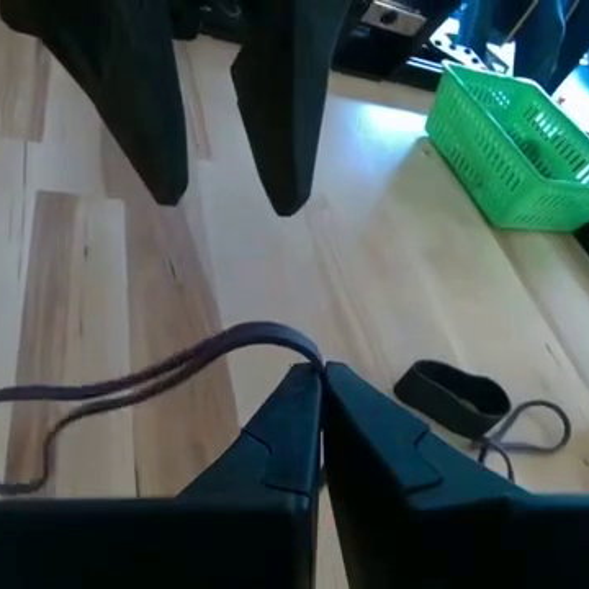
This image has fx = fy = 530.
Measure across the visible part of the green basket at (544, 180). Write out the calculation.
Real size: about 15.8 cm
Edges: (442, 82), (583, 223)
Size in the image = sqrt((583 - 442)^2 + (223 - 82)^2) = 199 px
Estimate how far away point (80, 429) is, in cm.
20.1
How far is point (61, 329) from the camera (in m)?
0.23
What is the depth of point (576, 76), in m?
3.78
